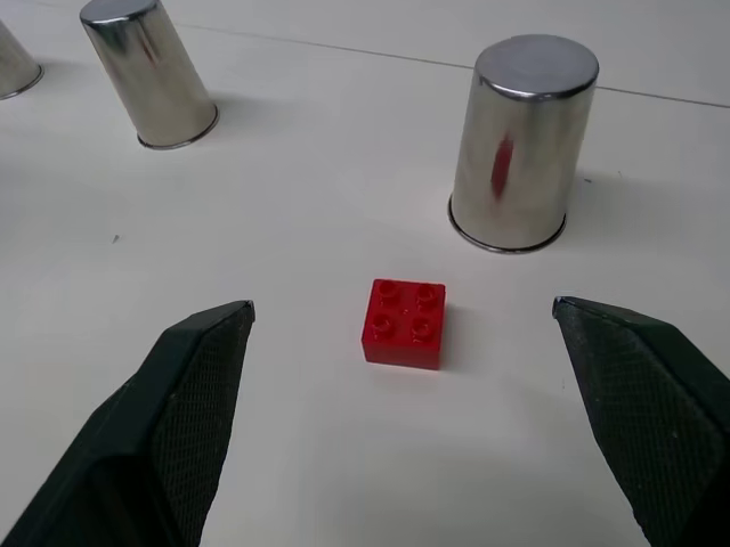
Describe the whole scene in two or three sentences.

A small red toy brick with four studs sits on a white surface, between two dark gripper fingers that reach in from the lower corners. Behind it stand shiny silver cylinders, one to the right and others toward the upper left, with the leftmost cut off by the edge of the photo. A thin dark line runs across the surface near the top.

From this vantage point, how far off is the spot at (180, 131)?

290mm from the camera.

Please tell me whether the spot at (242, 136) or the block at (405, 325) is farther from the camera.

My answer is the spot at (242, 136).

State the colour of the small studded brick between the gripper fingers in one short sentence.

The brick is red.

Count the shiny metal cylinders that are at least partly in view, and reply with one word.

Three

